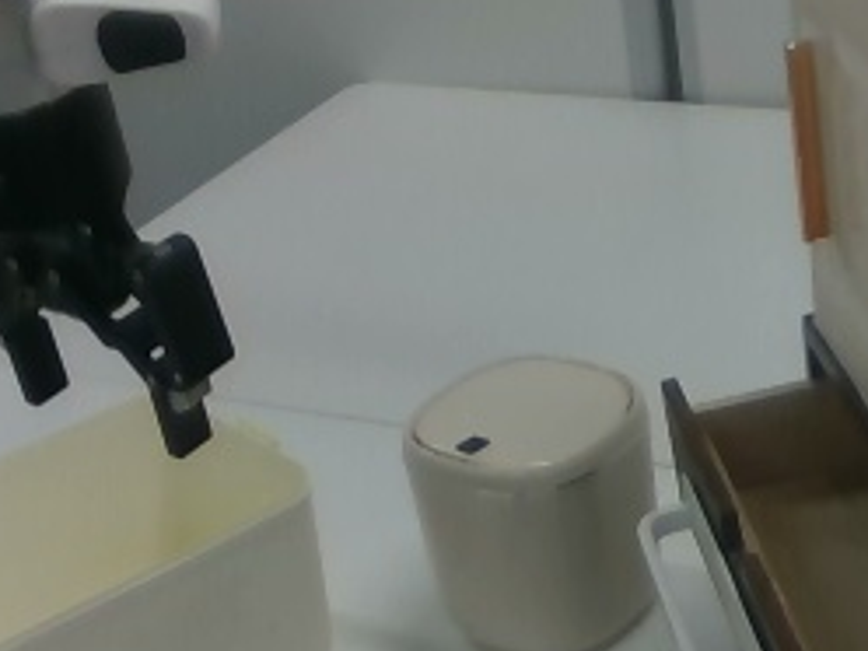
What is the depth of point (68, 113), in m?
0.834
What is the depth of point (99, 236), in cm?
86.3
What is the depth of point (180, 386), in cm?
89.6
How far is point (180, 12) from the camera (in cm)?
81.3
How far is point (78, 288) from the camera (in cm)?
87.8
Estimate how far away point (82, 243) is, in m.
0.866
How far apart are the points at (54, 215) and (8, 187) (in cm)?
2.1
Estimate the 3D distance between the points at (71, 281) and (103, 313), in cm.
1.8
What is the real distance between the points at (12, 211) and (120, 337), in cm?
6.9
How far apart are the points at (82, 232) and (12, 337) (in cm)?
10.3
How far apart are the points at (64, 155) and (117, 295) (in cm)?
7.2
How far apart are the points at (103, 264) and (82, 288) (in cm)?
1.9
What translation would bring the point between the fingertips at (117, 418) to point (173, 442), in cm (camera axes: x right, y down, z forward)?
3.2, 1.3, -3.7
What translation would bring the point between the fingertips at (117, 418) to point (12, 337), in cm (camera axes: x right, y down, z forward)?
-4.6, -3.6, -0.3
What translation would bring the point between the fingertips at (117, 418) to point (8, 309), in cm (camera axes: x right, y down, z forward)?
-3.9, -4.4, -3.3
